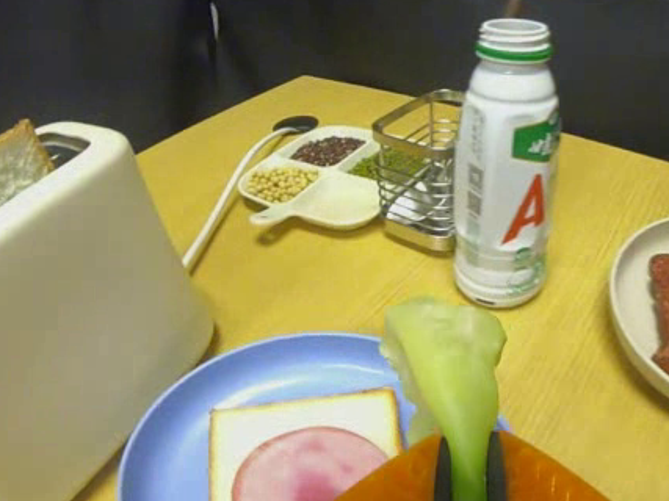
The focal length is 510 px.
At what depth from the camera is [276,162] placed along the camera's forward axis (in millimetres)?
522

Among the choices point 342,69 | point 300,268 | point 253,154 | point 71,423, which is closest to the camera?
point 71,423

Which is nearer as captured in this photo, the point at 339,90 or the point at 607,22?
the point at 607,22

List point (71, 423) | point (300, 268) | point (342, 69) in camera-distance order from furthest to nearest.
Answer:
point (342, 69)
point (300, 268)
point (71, 423)

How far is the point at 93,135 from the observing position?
0.814ft

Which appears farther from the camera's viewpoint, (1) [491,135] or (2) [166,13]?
(2) [166,13]

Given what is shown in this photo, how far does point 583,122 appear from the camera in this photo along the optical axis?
57.9 cm

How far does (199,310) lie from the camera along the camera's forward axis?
1.076 ft

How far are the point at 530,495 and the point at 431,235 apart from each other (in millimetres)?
300

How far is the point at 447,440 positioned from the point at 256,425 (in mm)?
114

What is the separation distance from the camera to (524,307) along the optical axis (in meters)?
0.335

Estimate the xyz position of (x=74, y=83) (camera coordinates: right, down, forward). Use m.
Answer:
(-0.502, -0.325, 0.784)

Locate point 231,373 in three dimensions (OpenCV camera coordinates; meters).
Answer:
(-0.064, 0.081, 0.285)

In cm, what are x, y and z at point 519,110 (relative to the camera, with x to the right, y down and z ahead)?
(9.6, -8.6, 24.7)

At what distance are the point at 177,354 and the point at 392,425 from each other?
6.21 inches

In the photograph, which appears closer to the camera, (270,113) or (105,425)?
(105,425)

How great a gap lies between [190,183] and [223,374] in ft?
1.053

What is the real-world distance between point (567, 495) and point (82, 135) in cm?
28.9

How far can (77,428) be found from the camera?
0.241m

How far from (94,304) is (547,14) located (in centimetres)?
59.0

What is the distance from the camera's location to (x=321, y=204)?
1.483ft

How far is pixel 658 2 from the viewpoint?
0.414 meters

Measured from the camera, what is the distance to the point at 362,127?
0.594 metres
